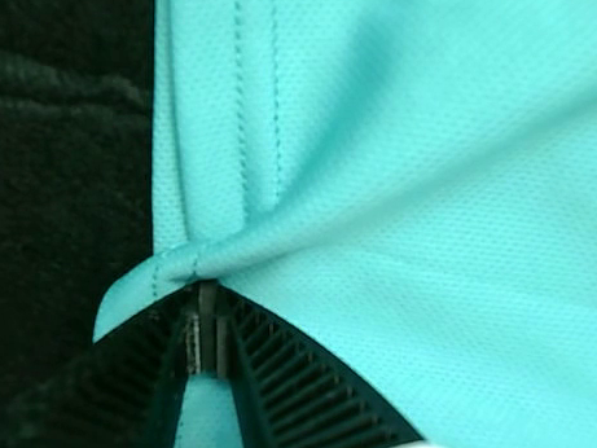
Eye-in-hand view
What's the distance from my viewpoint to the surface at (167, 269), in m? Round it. 0.13 metres
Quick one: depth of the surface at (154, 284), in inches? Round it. 5 inches
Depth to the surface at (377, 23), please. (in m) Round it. 0.13 metres
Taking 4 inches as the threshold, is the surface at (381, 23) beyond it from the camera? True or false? true
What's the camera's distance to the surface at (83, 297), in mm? 147 millimetres
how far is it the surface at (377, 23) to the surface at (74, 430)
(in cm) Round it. 10 centimetres
